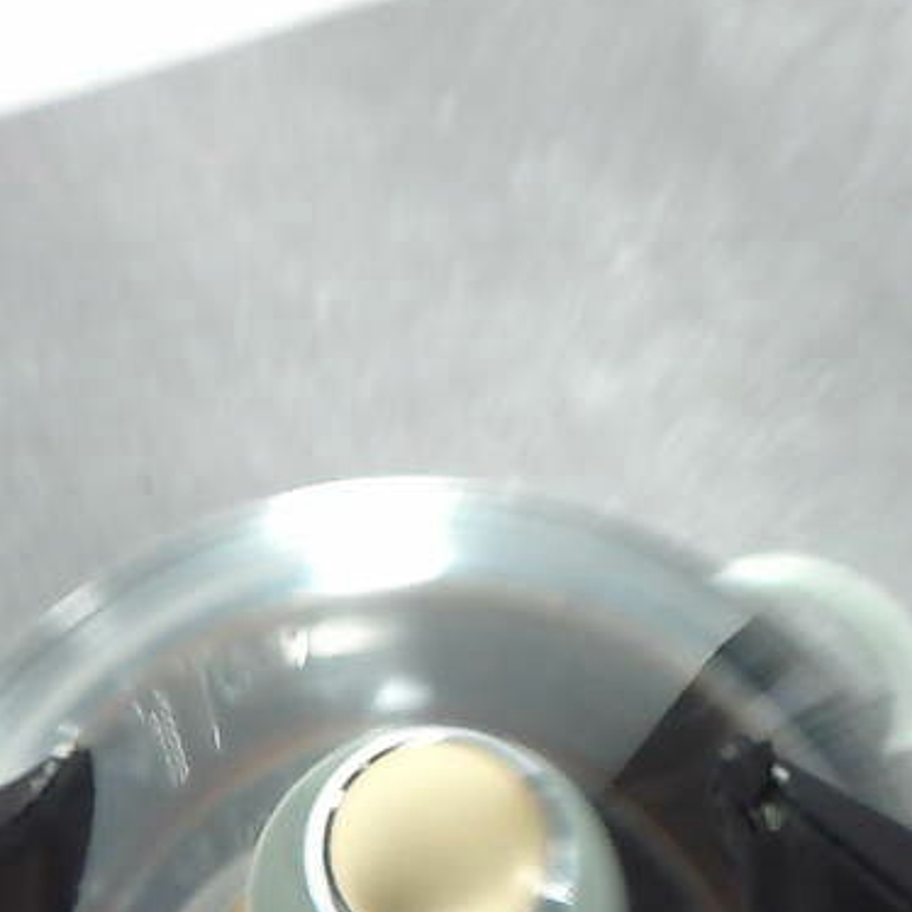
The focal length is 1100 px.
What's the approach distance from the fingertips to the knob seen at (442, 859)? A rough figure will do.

4 centimetres

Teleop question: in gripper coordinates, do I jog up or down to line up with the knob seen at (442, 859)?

down

